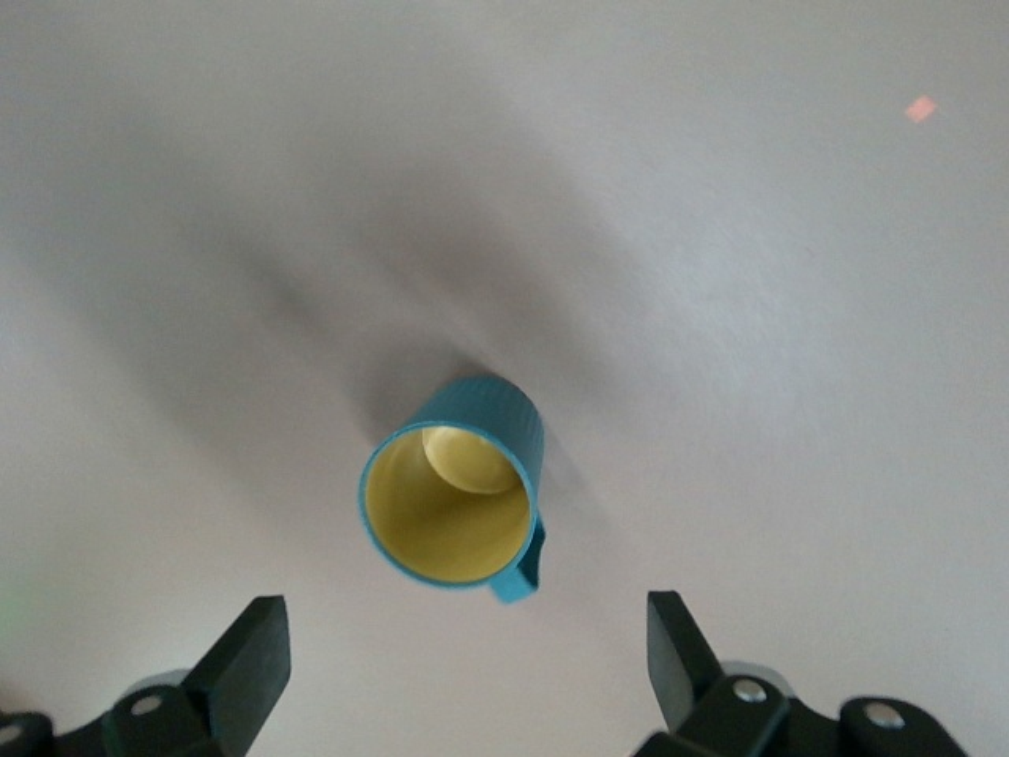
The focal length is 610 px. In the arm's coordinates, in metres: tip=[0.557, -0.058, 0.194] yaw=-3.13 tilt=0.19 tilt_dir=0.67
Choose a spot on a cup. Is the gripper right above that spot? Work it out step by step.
Cup: pixel (446, 495)
Where the gripper would land: (519, 454)
Gap right in the image ≈ -0.049 m
Gap up in the image ≈ -0.047 m
Image right, in the arm's axes = (cos(yaw), sin(yaw)) = (cos(-3.13), sin(-3.13)) = (-1.000, -0.012)
Image up, in the arm's axes = (-sin(yaw), cos(yaw)) = (0.012, -1.000)
Move = gap right × image right + gap up × image up = -0.049 × (-1.000, -0.012) + (-0.047) × (0.012, -1.000) = (0.048, 0.048) m
Goal = tip + move = (0.557, -0.058) + (0.048, 0.048) = (0.605, -0.010) m
Distance to move = √(0.048² + 0.048²) = 0.068 m
Lined up (within 0.02 m)? 0.068 ≥ 0.02, so no
